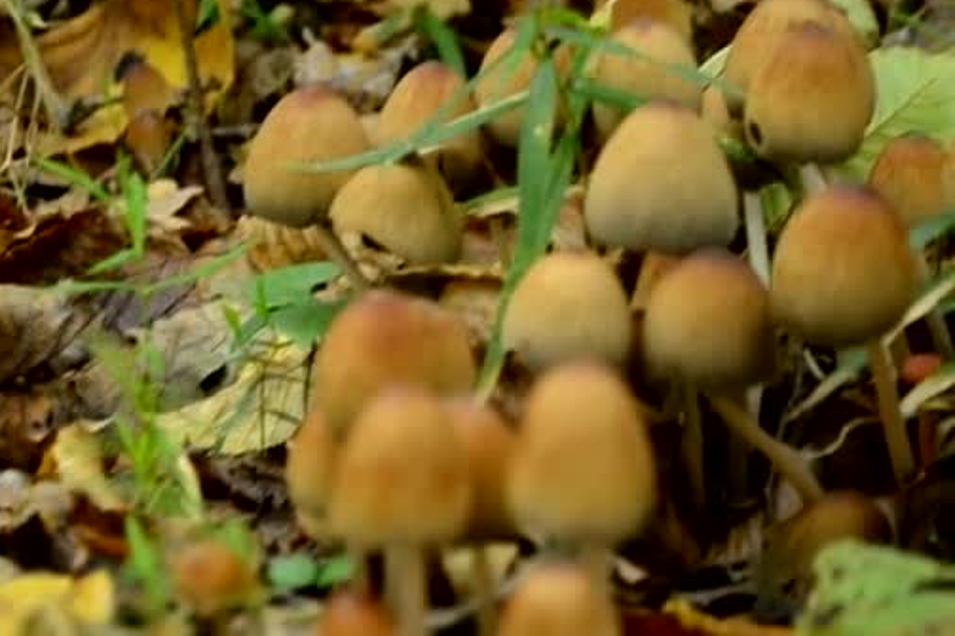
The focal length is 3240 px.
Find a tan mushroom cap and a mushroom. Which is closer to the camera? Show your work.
Tan mushroom cap: pixel (581, 458), depth ≈ 48.5 cm
Mushroom: pixel (847, 287), depth ≈ 54.7 cm
Comparison: 48.5 < 54.7
Closer: tan mushroom cap
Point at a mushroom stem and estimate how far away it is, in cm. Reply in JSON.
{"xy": [891, 411], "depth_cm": 59.5}
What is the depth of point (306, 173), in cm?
63.5
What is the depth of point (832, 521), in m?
0.57
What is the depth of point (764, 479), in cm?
63.4
